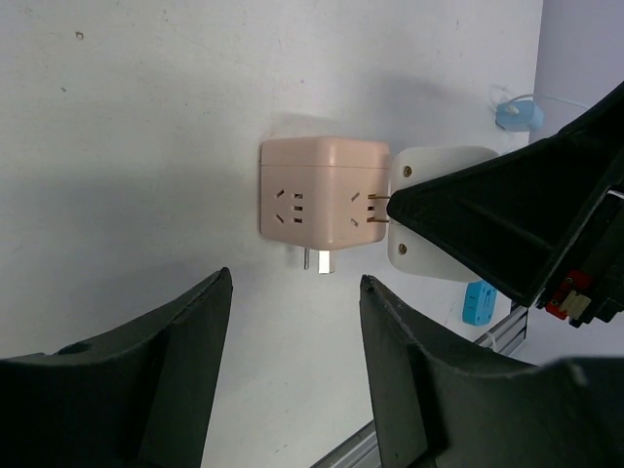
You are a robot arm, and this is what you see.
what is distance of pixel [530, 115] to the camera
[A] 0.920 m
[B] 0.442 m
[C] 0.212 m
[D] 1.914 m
[B] 0.442 m
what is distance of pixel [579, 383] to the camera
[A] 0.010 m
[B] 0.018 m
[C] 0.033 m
[C] 0.033 m
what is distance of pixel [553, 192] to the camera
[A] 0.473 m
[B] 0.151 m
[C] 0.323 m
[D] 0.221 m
[B] 0.151 m
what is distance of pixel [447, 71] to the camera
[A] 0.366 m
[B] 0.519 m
[A] 0.366 m
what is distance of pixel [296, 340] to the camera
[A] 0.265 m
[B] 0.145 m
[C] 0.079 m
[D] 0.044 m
[A] 0.265 m
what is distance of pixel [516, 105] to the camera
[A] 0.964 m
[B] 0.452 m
[B] 0.452 m
